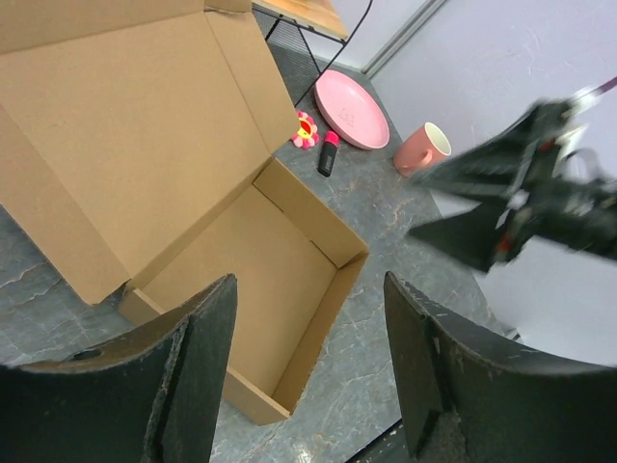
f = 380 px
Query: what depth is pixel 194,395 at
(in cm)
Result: 9.7 centimeters.
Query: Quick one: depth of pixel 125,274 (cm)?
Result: 30.7 centimeters.
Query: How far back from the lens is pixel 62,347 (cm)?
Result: 31.4 centimeters.
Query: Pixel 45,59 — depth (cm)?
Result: 27.4 centimeters.
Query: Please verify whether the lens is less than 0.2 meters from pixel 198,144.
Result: No.
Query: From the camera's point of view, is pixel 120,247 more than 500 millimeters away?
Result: No.
